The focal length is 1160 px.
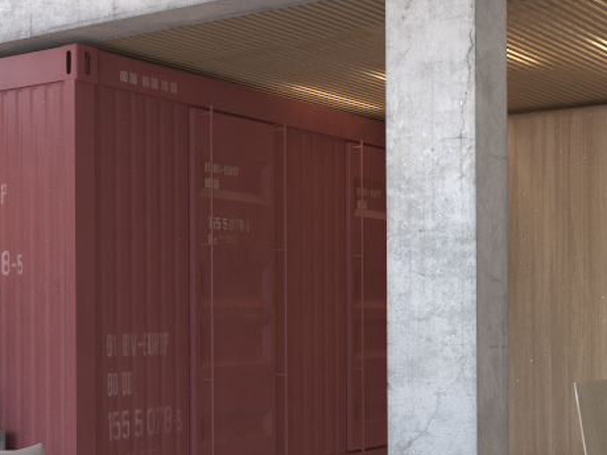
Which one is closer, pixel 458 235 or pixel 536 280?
pixel 458 235

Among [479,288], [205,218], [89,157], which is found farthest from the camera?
[205,218]

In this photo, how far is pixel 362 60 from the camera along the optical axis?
8235mm

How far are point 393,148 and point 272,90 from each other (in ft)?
11.5

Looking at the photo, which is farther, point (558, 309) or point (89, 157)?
point (558, 309)

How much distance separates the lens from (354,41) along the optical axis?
767 cm

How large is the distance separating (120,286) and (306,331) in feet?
6.61

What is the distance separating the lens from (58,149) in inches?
302

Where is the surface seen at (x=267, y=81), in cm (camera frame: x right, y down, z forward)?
(-26, -110, 898)

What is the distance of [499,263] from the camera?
5.79 metres

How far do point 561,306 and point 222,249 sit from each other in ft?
9.63

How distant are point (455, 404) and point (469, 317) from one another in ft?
1.43

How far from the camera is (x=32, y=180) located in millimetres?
7825

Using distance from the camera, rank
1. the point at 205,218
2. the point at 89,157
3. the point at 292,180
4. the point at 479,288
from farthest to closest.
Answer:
the point at 292,180 > the point at 205,218 > the point at 89,157 > the point at 479,288

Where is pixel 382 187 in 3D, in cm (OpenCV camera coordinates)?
(70, -35, 1028)

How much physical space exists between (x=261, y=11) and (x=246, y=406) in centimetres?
312

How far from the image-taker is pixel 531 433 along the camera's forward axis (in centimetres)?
960

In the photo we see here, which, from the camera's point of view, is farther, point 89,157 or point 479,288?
point 89,157

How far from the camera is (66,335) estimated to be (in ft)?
24.7

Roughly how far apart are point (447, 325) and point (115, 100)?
3222mm

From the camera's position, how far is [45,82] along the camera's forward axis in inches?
306

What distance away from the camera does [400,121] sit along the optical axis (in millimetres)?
5924

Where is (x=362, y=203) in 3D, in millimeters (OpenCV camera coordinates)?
(501, -196, 9821)
